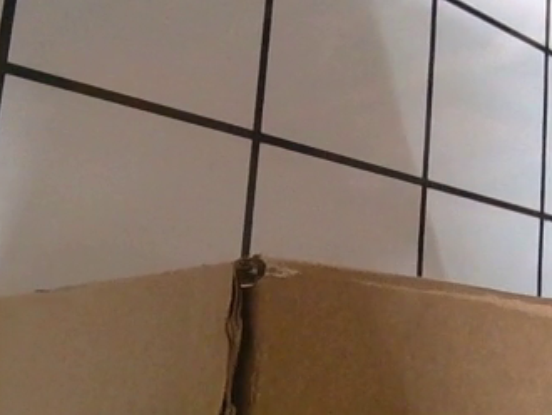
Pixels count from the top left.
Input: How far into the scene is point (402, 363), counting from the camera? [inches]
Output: I'd estimate 3.6 in.
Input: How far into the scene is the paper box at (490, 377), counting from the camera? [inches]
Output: I'd estimate 4.0 in.
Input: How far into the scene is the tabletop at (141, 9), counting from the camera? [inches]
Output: I'd estimate 9.5 in.
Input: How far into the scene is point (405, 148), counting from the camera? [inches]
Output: I'd estimate 12.6 in.
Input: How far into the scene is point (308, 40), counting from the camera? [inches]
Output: I'd estimate 11.4 in.
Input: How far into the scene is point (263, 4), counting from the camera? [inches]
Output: I'd estimate 10.8 in.
